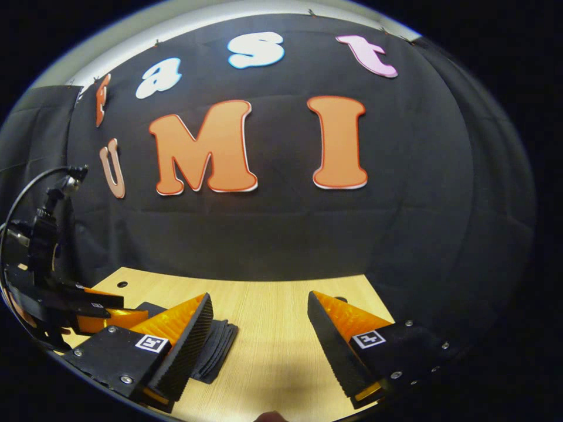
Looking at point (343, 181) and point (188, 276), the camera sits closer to point (343, 181).
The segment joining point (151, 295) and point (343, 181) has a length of 32.4 inches.
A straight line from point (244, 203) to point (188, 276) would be 17.2 inches long.
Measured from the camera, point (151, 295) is 20.5 inches away.
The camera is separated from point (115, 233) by 23.9 inches.
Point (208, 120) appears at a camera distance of 18.5 inches.
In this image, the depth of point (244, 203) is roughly 22.0 inches.
